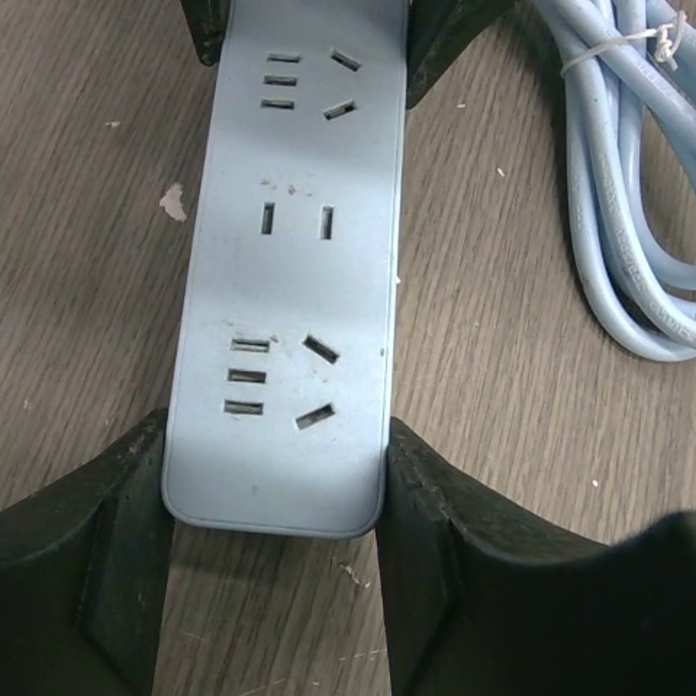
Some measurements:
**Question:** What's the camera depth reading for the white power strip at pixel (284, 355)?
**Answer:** 12.6 centimetres

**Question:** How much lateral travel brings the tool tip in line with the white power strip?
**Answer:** right 0.3 centimetres

